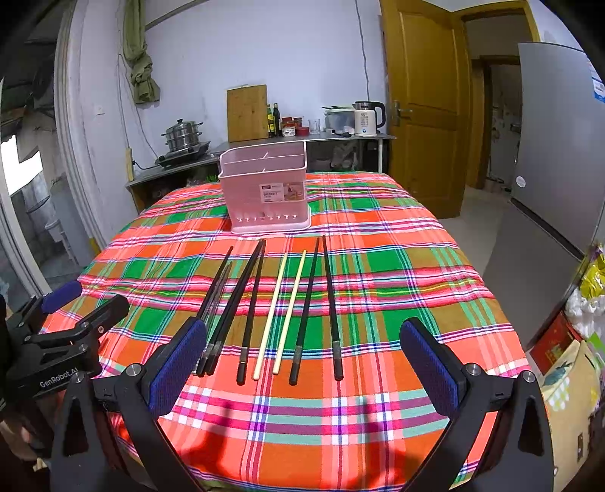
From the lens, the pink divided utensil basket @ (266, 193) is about 37.1 cm away.
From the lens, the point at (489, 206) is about 203.9 cm away.
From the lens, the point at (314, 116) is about 160.6 cm away.
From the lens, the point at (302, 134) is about 154.8 cm away.
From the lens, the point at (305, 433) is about 14.2 cm away.
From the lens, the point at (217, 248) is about 37.4 cm away.
